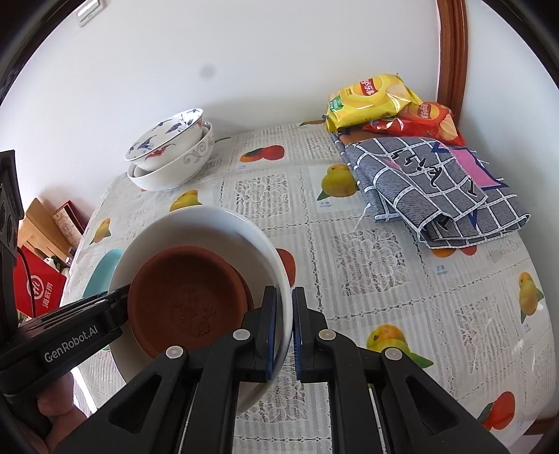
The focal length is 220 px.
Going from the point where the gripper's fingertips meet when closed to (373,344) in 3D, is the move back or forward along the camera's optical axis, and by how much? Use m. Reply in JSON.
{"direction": "forward", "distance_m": 0.043}

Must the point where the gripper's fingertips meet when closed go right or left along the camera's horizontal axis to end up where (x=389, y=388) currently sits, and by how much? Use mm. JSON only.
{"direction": "right", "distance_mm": 32}

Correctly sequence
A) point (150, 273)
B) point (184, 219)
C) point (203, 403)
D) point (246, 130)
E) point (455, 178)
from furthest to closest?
point (246, 130)
point (455, 178)
point (184, 219)
point (150, 273)
point (203, 403)

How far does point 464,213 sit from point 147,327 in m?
0.328

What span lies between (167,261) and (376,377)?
0.120 metres

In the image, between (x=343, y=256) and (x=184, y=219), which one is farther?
(x=343, y=256)

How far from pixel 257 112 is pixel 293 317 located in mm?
470

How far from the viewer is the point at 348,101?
319mm

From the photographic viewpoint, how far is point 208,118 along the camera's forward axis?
0.422m

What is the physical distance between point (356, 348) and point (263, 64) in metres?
0.492

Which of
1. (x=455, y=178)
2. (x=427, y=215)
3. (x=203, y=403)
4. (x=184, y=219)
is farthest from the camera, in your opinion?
(x=455, y=178)

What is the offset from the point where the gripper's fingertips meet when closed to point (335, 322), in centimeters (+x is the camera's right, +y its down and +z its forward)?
(4.9, 4.4, 6.3)

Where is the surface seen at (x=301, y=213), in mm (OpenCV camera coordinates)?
(22, -32, 277)

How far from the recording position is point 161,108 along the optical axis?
0.378m

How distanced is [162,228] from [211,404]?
115 millimetres

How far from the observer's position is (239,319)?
0.357ft

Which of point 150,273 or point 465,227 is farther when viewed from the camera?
point 465,227

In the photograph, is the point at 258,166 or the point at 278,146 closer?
the point at 258,166

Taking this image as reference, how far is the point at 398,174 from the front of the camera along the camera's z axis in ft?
0.700

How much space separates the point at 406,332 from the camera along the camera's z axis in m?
0.171

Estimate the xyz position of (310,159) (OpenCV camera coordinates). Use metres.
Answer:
(0.045, -0.134, 0.345)

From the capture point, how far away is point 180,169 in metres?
0.318

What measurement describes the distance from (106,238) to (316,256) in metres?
0.408

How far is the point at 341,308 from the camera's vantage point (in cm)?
19.9

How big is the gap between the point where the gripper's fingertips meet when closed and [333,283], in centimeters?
10.1

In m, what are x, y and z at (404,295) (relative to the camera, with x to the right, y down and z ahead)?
(0.124, 0.059, 0.192)

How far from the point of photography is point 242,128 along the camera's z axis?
1.486 feet
